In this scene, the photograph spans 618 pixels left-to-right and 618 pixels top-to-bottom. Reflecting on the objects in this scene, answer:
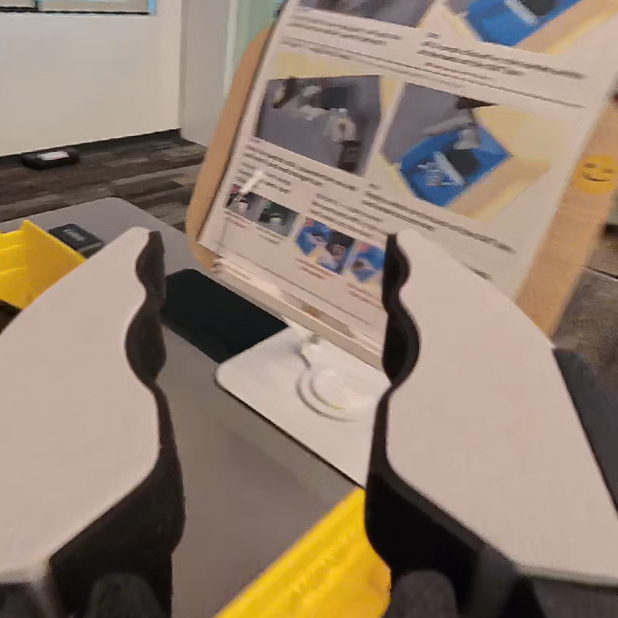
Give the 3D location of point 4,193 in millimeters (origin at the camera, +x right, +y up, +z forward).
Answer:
(-1461, 560, 2711)

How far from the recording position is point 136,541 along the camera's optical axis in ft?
0.237

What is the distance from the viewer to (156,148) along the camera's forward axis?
359.2cm

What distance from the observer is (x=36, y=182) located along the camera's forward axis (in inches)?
112.83

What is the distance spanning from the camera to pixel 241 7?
11.564 ft

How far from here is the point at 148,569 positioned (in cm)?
7.8

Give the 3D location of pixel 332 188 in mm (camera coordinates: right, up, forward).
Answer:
(18, 101, 480)

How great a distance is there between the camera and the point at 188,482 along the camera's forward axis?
500 mm

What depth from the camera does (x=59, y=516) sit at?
0.224ft

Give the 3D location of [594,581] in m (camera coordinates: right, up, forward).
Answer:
(0.029, -0.028, 0.065)

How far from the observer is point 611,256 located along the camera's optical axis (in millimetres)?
2932

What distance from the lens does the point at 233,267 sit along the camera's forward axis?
52.2 centimetres
